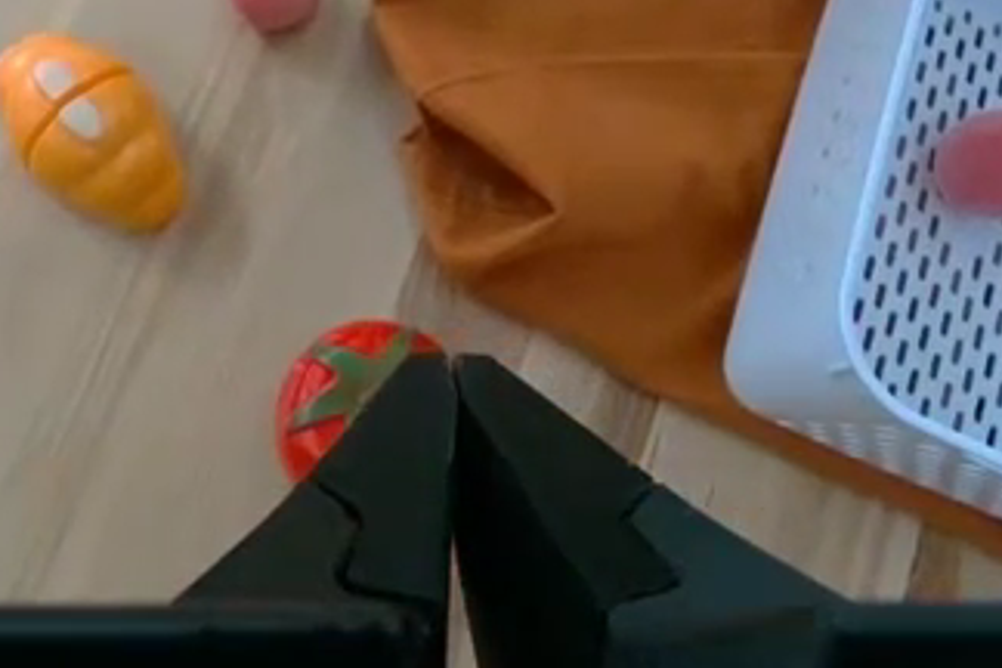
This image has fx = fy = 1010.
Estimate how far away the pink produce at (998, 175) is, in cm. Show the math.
True size ≈ 3.2 cm
Edge pixels: (998, 112), (998, 218)
Apparent size = 218 - 112 = 106 px
Distance from the camera = focal length * true size / apparent size = 1010 * 3.2 / 106 = 30.5 cm
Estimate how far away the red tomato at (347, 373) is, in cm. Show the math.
True size ≈ 4.5 cm
Edge pixels: (278, 438), (400, 325)
Apparent size = sqrt((400 - 278)^2 + (438 - 325)^2) = 166 px
Distance from the camera = focal length * true size / apparent size = 1010 * 4.5 / 166 = 27.4 cm
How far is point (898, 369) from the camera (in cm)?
30.7
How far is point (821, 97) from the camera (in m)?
0.294
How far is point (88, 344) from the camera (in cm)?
30.7
